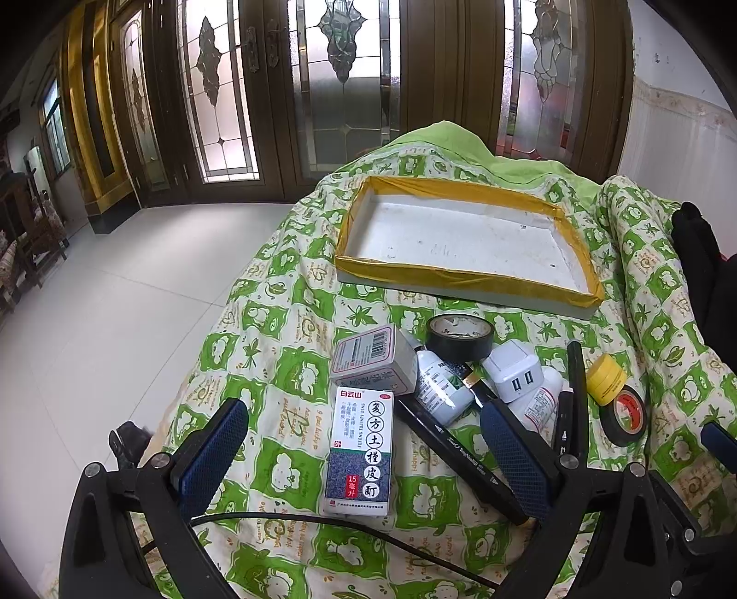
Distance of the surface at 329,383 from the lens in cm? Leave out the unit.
20.5
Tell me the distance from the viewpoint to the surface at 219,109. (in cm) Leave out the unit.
113.0
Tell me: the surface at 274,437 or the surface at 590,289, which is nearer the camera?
surface at 274,437
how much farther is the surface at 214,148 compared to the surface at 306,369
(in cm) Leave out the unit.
112.4
